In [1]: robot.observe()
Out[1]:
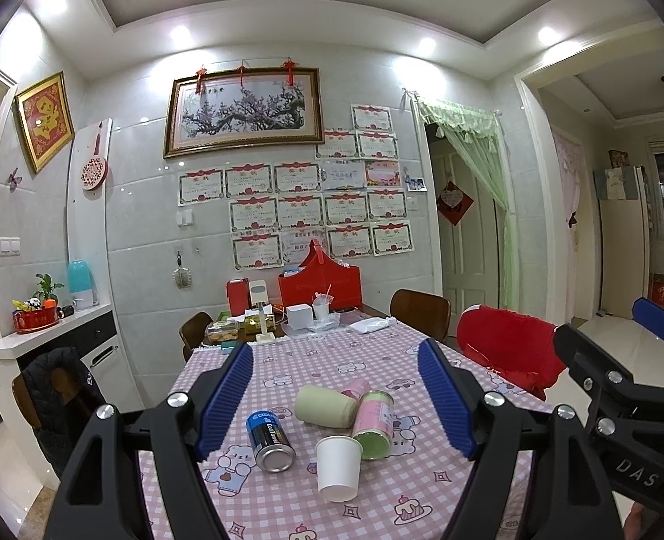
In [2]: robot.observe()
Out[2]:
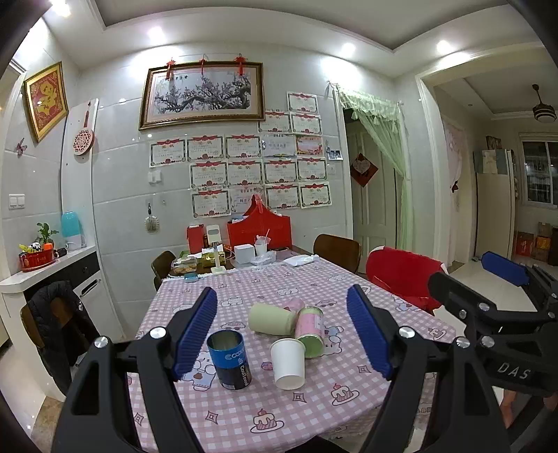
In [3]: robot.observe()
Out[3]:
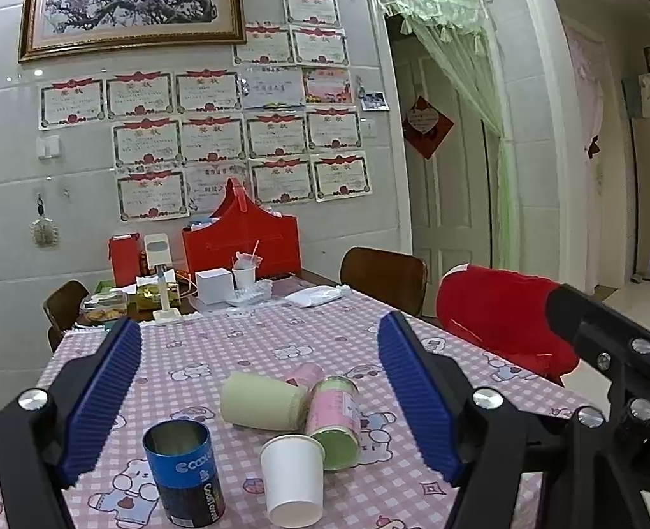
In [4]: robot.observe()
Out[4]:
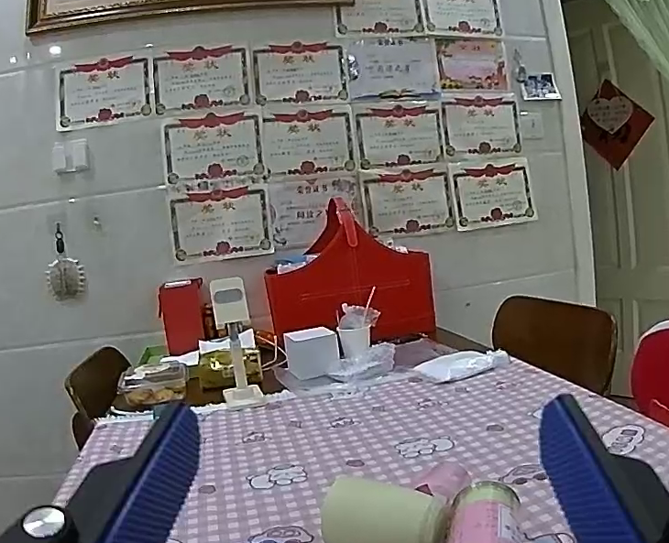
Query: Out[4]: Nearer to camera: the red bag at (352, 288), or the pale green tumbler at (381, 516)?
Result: The pale green tumbler, it seems.
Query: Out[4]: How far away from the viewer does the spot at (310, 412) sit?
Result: Around 0.966 metres.
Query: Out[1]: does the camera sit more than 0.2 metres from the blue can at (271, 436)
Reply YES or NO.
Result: YES.
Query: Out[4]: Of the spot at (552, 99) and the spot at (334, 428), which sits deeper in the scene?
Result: The spot at (552, 99) is the farther one.
